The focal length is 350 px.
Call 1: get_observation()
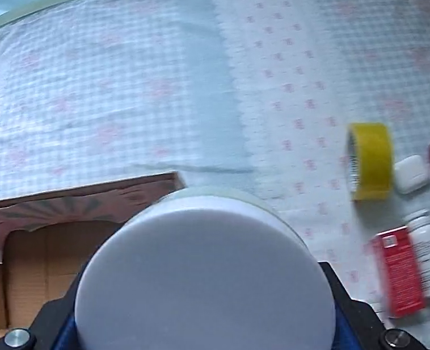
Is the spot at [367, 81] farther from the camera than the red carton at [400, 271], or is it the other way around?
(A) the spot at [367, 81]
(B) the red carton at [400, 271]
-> (A)
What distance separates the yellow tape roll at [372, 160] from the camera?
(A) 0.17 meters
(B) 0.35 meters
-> (B)
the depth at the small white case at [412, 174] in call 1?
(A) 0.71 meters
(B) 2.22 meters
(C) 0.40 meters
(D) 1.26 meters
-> (C)
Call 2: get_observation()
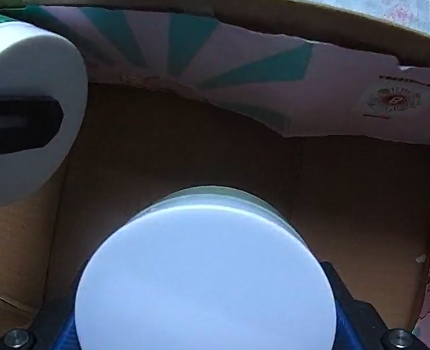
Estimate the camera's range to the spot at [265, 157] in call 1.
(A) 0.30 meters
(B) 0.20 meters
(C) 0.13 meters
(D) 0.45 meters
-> (D)
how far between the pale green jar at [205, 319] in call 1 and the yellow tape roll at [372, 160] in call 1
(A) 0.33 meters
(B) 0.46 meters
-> (A)
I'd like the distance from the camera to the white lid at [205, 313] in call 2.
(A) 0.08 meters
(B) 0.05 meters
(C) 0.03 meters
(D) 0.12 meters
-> (A)
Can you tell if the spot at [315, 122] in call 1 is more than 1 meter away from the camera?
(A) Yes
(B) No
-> (B)
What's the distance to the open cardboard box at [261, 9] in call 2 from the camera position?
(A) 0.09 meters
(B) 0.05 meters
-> (A)
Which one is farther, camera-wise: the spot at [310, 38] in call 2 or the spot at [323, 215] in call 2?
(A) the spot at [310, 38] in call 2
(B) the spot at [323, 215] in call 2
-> (B)
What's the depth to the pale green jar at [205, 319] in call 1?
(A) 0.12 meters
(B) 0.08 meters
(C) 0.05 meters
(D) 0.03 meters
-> (B)
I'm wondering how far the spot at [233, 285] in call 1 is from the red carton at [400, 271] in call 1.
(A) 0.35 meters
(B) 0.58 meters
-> (A)
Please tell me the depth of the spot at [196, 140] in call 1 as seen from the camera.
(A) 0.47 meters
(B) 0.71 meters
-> (A)
